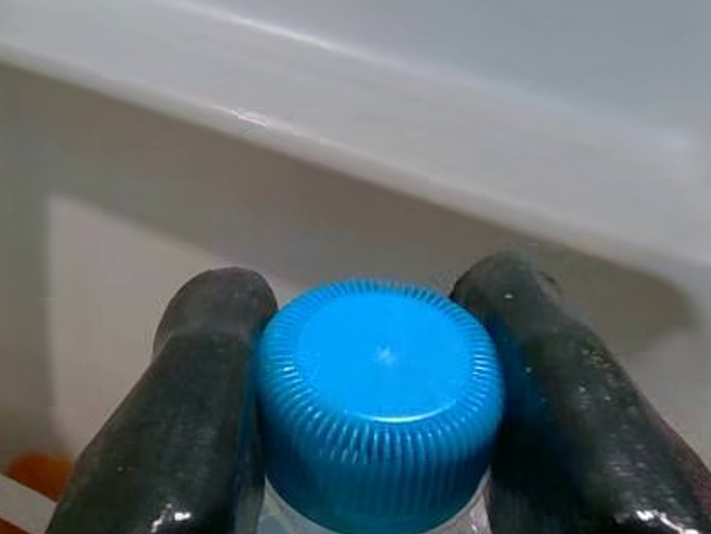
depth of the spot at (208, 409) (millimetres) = 63
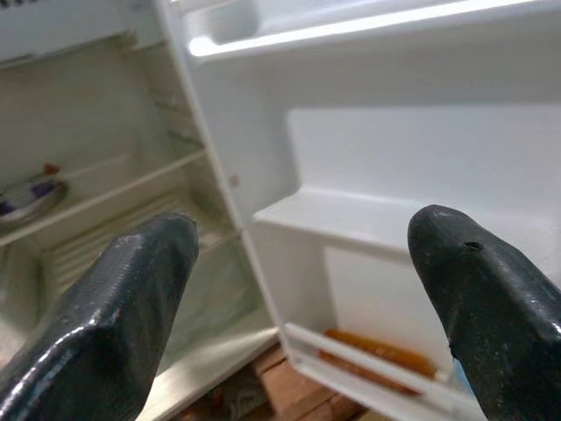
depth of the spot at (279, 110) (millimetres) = 431
